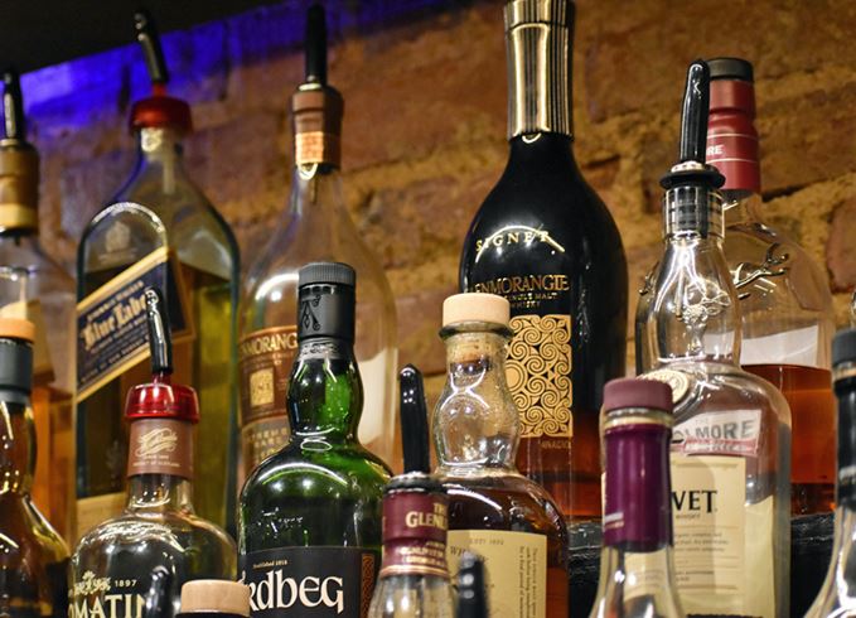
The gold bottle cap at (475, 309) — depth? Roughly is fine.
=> It's 5 feet away.
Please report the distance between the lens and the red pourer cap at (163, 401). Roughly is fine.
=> Roughly 5 feet.
